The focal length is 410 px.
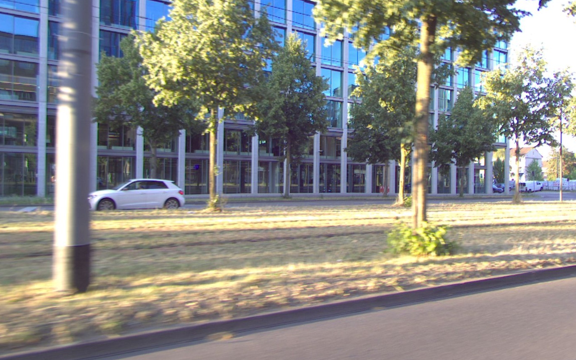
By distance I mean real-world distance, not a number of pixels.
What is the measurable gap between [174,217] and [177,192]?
5.72 meters

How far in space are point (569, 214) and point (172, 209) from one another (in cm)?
1517

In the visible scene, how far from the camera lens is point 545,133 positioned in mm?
26988

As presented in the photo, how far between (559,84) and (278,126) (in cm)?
1822

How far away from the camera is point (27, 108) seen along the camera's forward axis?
34.1 metres

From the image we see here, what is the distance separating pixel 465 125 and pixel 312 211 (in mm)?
29106

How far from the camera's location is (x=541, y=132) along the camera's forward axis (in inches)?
1070

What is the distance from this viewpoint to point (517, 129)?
26824 mm

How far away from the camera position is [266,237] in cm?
900

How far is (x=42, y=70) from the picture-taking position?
1335 inches

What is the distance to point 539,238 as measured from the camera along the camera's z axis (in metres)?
8.64

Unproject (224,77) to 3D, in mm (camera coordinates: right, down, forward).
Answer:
(-2545, -3955, 16561)

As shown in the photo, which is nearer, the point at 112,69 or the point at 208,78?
the point at 208,78

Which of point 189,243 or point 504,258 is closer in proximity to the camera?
point 504,258

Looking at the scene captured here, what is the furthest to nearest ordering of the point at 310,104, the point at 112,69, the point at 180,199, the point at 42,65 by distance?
1. the point at 42,65
2. the point at 310,104
3. the point at 112,69
4. the point at 180,199

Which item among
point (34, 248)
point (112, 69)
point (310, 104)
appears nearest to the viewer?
point (34, 248)

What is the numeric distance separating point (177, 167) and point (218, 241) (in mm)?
32011

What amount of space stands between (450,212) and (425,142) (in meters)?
9.85

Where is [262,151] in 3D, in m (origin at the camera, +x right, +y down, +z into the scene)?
(-3.41, -3.73, 56.23)

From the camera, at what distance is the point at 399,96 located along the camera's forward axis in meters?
21.7

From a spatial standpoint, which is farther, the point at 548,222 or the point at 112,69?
the point at 112,69

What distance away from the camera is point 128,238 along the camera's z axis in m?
8.53

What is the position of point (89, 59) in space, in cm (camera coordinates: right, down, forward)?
(-211, -123, 444)
